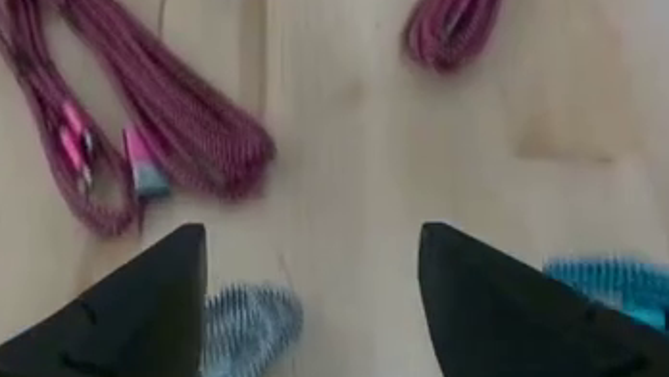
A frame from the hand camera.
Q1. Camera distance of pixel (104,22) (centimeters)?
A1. Roughly 24.0 centimeters from the viewpoint.

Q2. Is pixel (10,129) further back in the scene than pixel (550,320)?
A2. yep

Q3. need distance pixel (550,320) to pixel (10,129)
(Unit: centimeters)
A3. My estimate is 22.1 centimeters.

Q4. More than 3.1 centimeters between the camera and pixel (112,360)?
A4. yep

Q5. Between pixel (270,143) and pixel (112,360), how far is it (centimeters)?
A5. They're about 16.9 centimeters apart.

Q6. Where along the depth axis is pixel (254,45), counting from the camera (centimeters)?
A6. The camera is 25.0 centimeters from pixel (254,45).

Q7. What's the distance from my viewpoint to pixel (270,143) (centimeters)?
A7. Somewhere near 22.6 centimeters.

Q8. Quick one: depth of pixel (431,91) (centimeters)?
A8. It's 24.5 centimeters away.

